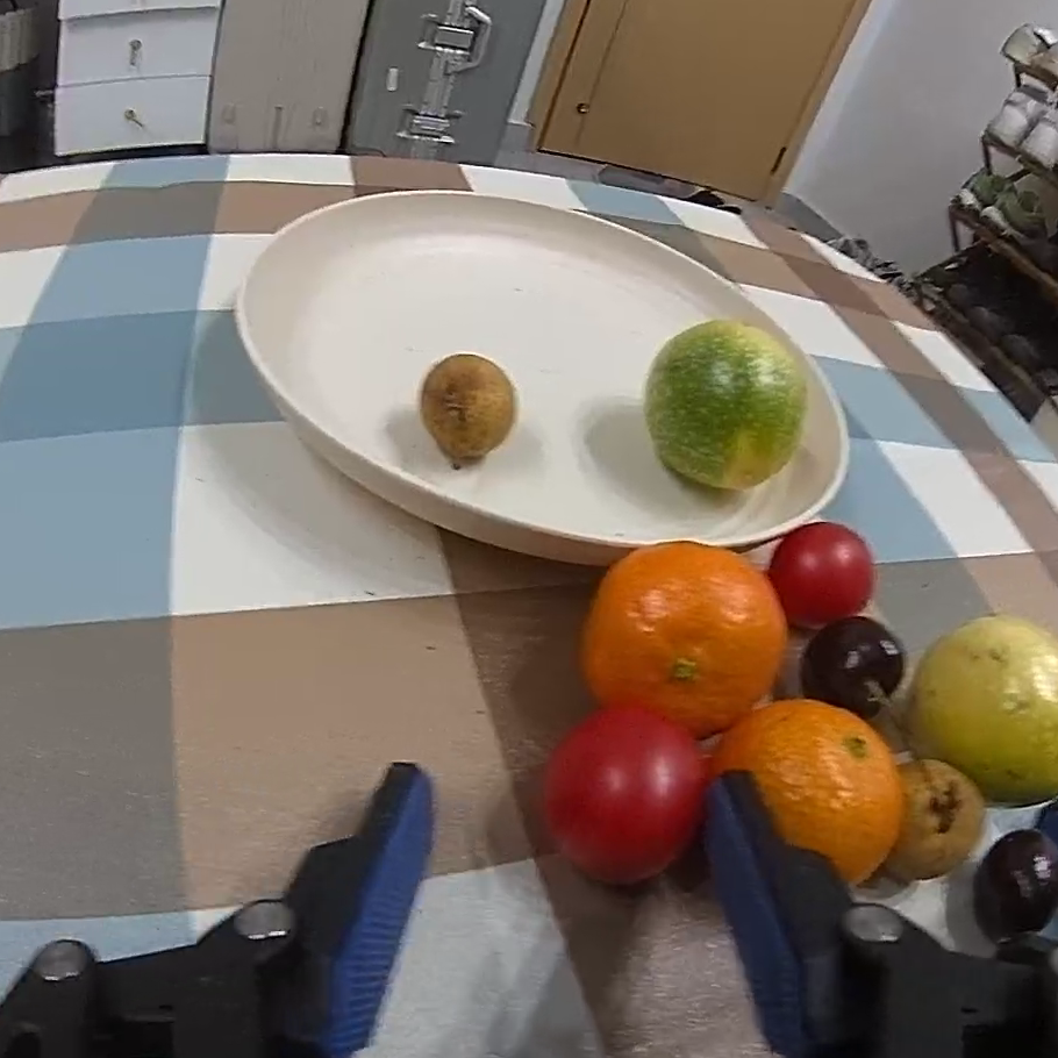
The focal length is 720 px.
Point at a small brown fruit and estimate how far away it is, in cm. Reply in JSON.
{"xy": [467, 397], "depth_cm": 17.3}
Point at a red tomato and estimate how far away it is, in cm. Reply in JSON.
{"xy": [622, 791], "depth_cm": 11.5}
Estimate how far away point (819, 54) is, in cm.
183.0
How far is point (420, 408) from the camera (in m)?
0.181
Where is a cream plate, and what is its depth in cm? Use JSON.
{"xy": [364, 292], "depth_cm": 22.8}
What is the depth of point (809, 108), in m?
2.021
